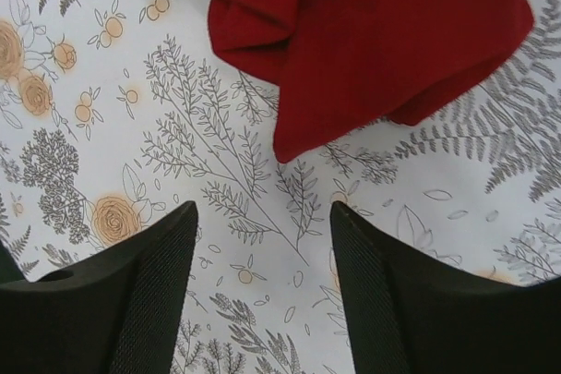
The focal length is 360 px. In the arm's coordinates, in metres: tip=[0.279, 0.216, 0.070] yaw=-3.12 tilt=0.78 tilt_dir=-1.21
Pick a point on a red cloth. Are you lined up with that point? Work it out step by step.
Red cloth: at (369, 28)
Where the gripper would land, going straight down: (295, 182)
Error right in the image: about 0.039 m
Error up in the image: about 0.074 m
Image right, in the arm's axes = (cos(yaw), sin(yaw)) = (cos(-3.12), sin(-3.12)) = (-1.000, -0.022)
Image up, in the arm's axes = (-sin(yaw), cos(yaw)) = (0.022, -1.000)
Move = error right * image right + error up * image up = 0.039 * (-1.000, -0.022) + 0.074 * (0.022, -1.000) = (-0.037, -0.075) m
Goal = tip + move = (0.279, 0.216) + (-0.037, -0.075) = (0.242, 0.141) m
Distance to move = sqrt((-0.037)^2 + (-0.075)^2) = 0.084 m
Lined up (within 0.02 m)? 0.084 >= 0.02, so no
